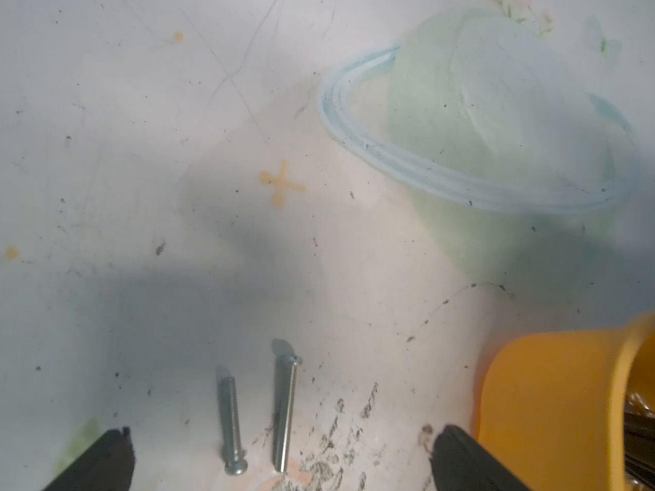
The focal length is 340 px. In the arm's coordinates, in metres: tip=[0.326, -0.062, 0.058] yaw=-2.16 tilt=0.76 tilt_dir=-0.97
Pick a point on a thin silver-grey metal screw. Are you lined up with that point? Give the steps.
Thin silver-grey metal screw: at (290, 360)
Where the gripper would land if it went straight down: (241, 396)
Gap right in the picture ≈ 0.021 m
Gap up in the picture ≈ 0.013 m
Picture right, in the arm's axes = (cos(yaw), sin(yaw)) = (cos(-2.16), sin(-2.16)) = (-0.556, -0.831)
Picture up, in the arm's axes = (-sin(yaw), cos(yaw)) = (0.831, -0.556)
Move = gap right × picture right + gap up × picture up = 0.021 × (-0.556, -0.831) + 0.013 × (0.831, -0.556) = (-0.001, -0.025) m
New position = tip + move = (0.326, -0.062) + (-0.001, -0.025) = (0.325, -0.087) m
Distance to move = √((-0.001)² + (-0.025)²) = 0.025 m
Lined up (within 0.02 m)? 0.025 ≥ 0.02, so no
